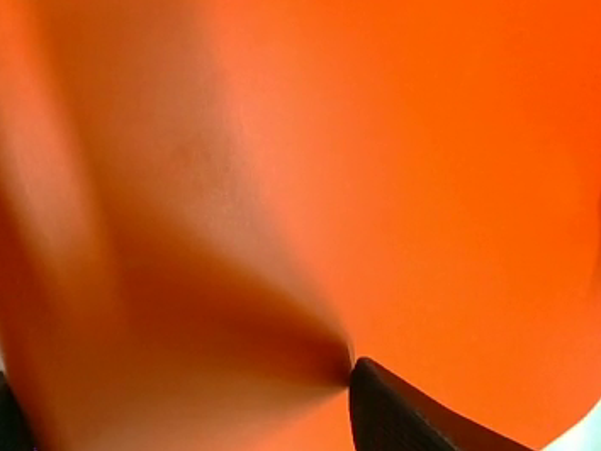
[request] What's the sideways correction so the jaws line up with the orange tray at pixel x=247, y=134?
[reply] 1.0cm right.
